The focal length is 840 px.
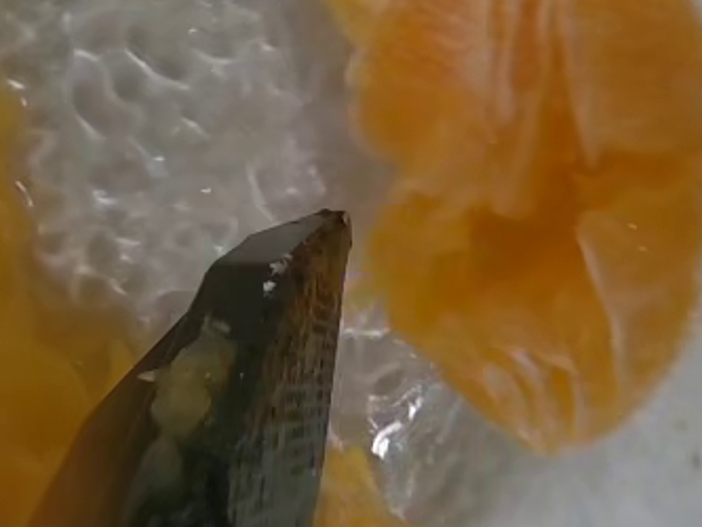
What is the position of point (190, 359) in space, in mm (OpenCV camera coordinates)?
(-13, 8, 73)

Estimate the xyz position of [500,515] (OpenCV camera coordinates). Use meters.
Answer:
(0.023, 0.039, 0.132)

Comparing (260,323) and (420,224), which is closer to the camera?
(260,323)

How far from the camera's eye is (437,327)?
0.114 m

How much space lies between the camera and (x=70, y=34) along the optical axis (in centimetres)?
10.9

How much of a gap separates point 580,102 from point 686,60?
18 mm

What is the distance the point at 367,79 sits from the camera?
109mm

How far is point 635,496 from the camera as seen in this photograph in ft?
0.434

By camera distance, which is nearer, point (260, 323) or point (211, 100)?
point (260, 323)

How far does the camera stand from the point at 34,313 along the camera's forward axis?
10.8 centimetres

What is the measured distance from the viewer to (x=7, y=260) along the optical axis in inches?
4.18

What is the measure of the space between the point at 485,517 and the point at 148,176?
0.237ft

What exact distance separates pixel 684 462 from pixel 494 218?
0.185ft

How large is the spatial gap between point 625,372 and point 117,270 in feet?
0.223

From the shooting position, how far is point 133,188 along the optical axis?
0.373 ft

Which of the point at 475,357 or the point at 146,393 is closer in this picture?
the point at 146,393

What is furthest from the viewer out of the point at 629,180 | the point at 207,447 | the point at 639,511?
the point at 639,511

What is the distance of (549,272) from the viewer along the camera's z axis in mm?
107

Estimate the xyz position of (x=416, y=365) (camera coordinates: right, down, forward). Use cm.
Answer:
(1.0, 1.5, 12.3)

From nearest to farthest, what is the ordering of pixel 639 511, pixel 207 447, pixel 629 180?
1. pixel 207 447
2. pixel 629 180
3. pixel 639 511

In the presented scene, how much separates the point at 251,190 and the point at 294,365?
0.124 ft

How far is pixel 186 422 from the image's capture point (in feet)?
0.220

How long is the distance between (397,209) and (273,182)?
0.057 ft
